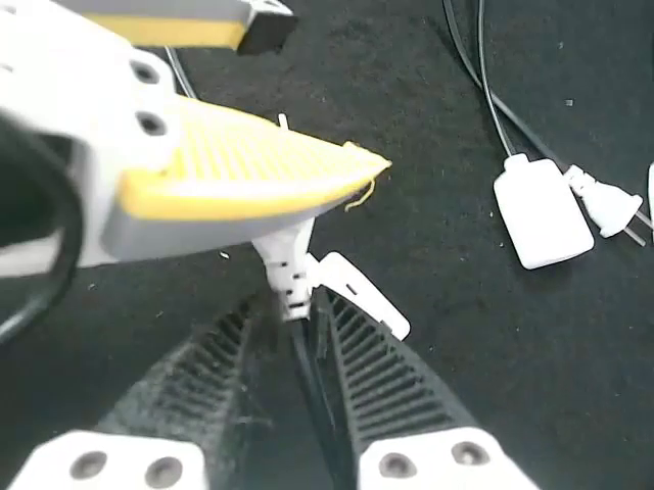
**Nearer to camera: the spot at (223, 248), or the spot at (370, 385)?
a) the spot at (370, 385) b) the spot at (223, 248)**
a) the spot at (370, 385)

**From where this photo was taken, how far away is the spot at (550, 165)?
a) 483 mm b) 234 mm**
b) 234 mm

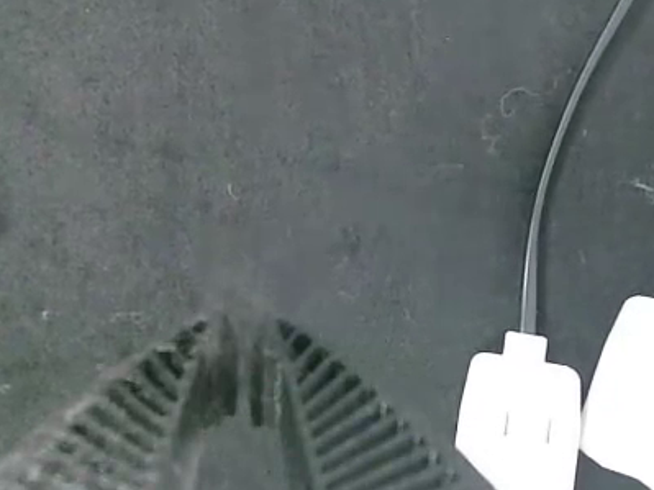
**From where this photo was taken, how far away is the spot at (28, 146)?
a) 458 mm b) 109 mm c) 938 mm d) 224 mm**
d) 224 mm

